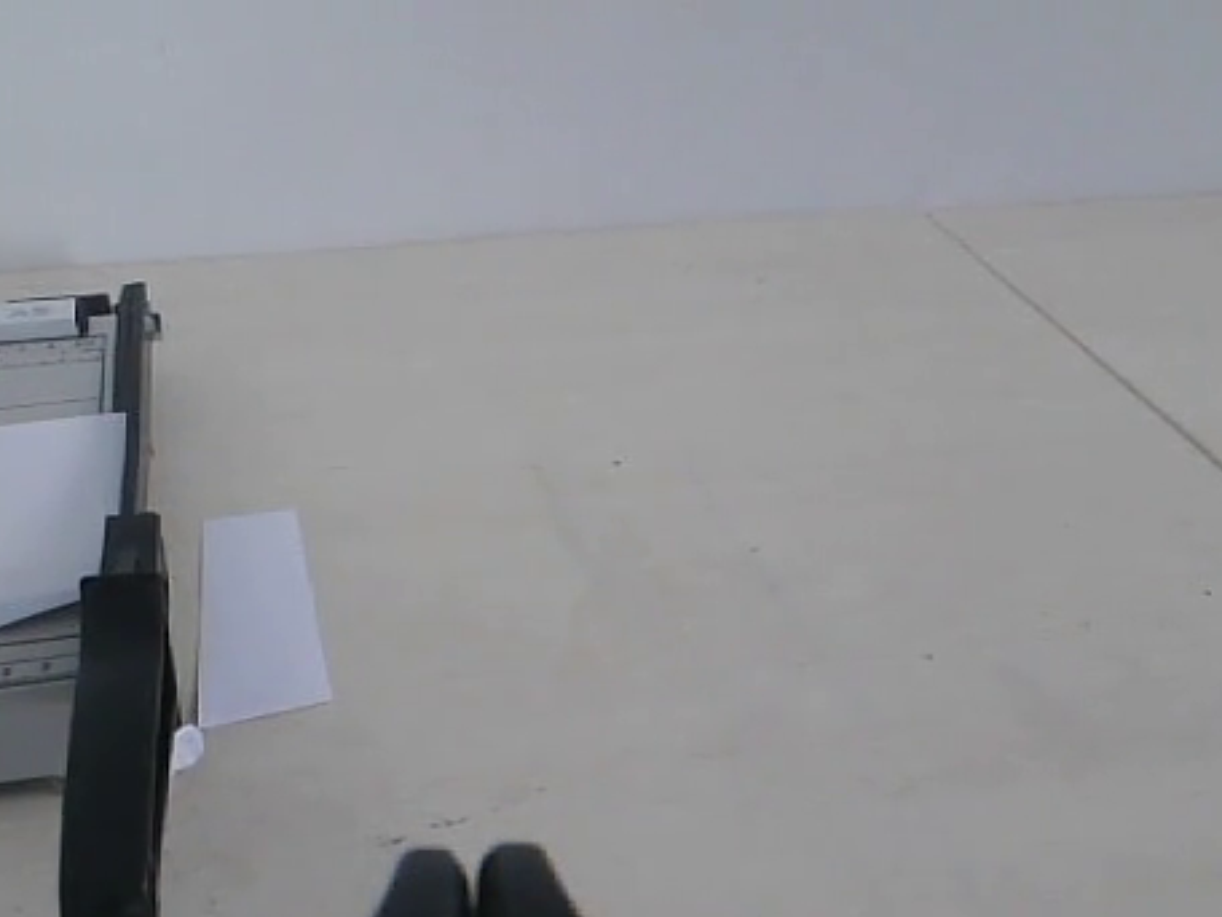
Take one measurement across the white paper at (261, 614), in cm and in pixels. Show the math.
Actual span ≈ 3.6 cm
Edge pixels: (203, 626), (314, 605)
Span in pixels = √((314 − 203)² + (626 − 605)²) = 113 px
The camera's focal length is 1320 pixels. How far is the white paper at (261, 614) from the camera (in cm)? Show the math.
Distance = focal length × actual span / span in pixels = 1320 × 3.6 / 113 = 42.1 cm
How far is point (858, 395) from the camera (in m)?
0.542
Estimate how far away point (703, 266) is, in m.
0.644
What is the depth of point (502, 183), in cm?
66.0
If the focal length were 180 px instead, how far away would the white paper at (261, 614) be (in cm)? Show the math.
Distance = focal length × actual span / span in pixels = 180 × 3.6 / 113 = 5.7 cm
